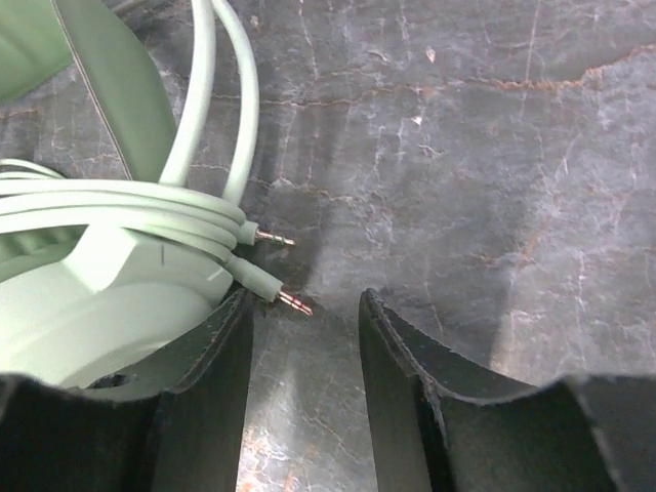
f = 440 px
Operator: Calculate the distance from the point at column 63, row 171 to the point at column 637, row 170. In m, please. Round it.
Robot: Approx. 0.22 metres
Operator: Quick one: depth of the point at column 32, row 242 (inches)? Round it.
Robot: Approx. 4 inches
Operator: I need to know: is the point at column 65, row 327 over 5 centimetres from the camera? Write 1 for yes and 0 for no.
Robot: 1
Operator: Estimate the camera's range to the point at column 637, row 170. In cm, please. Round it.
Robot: Approx. 14 centimetres
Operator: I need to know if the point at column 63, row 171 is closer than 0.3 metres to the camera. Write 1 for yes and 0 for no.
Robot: 1
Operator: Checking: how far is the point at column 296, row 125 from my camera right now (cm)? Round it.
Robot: Approx. 17 centimetres
